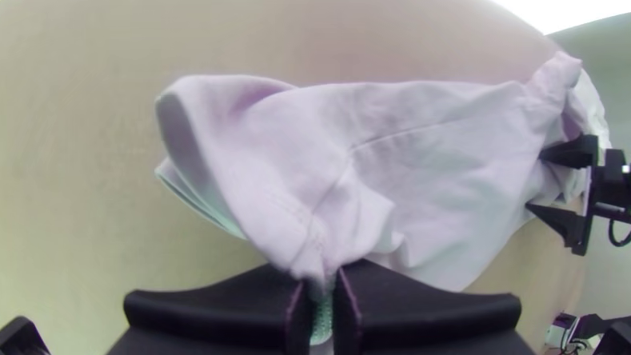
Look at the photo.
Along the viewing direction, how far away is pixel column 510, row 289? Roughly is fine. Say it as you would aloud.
twenty-nine centimetres
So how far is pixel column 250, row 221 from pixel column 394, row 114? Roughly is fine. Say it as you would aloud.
fifteen centimetres
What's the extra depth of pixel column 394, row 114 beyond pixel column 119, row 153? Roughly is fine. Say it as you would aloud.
seven centimetres
